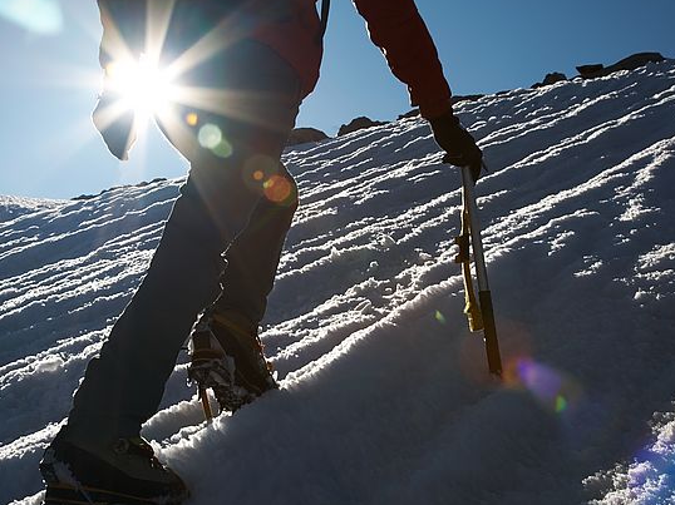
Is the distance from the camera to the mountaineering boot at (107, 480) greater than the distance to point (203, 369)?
No
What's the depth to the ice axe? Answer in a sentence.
The range from the camera to the ice axe is 5.3 ft.
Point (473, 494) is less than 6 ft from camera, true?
Yes
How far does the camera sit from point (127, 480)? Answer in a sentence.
The distance between the lens and point (127, 480) is 4.0 ft.
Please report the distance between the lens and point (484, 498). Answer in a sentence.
The z-distance from the camera to point (484, 498) is 4.1 ft.
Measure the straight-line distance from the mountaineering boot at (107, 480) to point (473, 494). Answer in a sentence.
The mountaineering boot at (107, 480) and point (473, 494) are 2.2 ft apart.
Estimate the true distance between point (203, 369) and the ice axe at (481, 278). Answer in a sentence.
In the real scene, point (203, 369) and the ice axe at (481, 278) are separated by 2.2 ft, point to point.
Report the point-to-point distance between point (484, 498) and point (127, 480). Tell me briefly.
Straight-line distance, point (484, 498) to point (127, 480): 2.1 ft.
